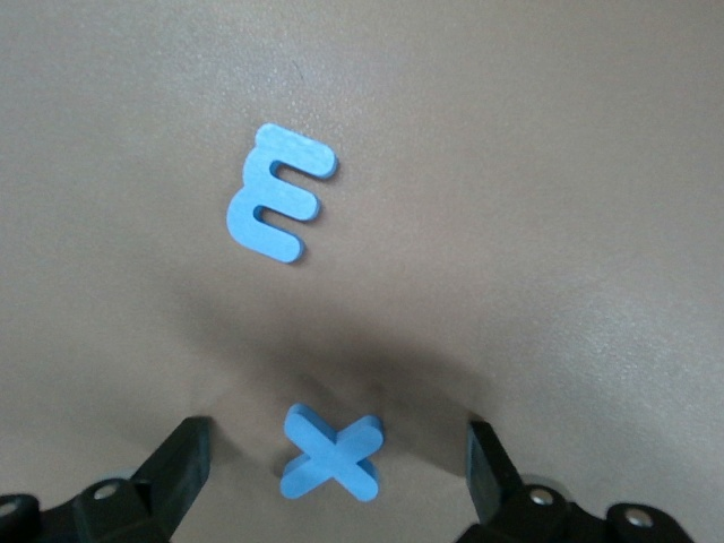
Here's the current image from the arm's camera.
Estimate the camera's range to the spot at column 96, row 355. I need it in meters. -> 0.143 m
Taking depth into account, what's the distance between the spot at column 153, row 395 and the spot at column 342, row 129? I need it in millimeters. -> 106 mm
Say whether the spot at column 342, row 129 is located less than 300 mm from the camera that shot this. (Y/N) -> Y
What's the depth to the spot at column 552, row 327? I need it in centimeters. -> 14.0 cm
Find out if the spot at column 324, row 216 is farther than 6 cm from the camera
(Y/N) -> Y
